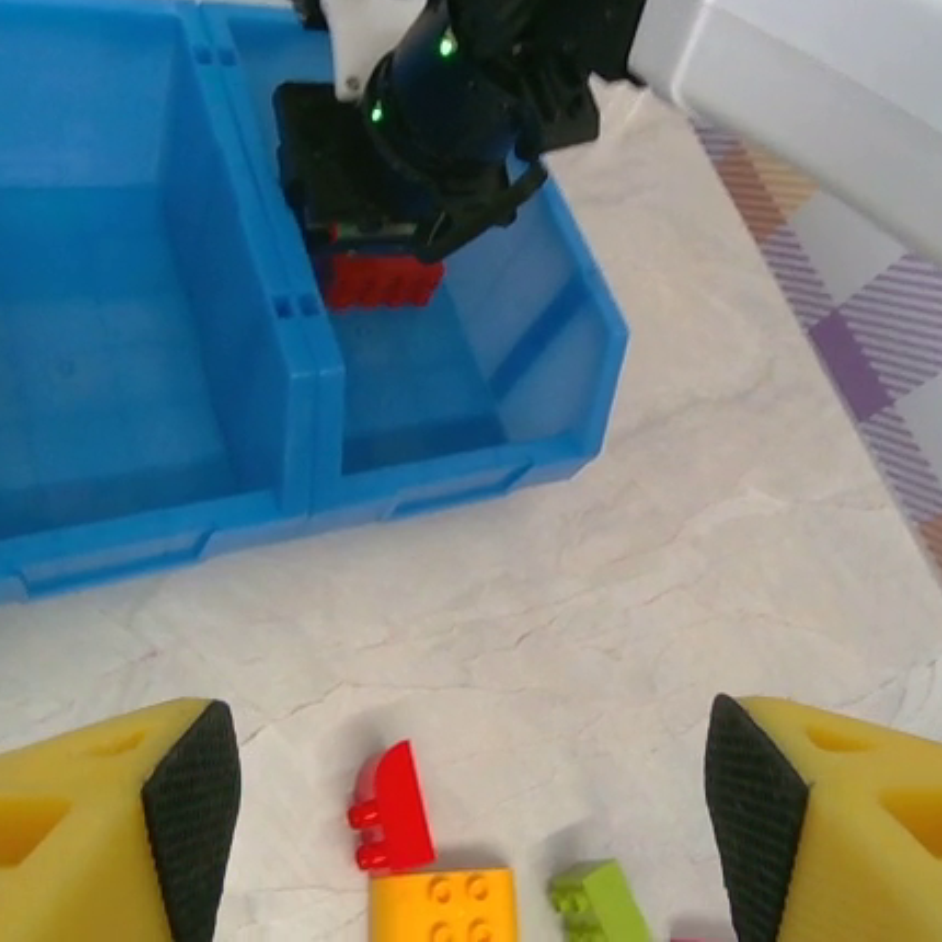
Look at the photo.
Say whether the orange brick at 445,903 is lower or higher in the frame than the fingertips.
lower
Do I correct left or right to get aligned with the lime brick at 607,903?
right
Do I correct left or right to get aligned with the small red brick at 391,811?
left
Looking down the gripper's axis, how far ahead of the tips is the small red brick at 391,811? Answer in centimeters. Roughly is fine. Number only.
17
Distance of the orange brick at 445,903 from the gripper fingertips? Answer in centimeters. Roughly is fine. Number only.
29
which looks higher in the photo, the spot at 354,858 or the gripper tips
the gripper tips
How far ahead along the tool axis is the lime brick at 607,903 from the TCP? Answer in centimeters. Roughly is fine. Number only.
16
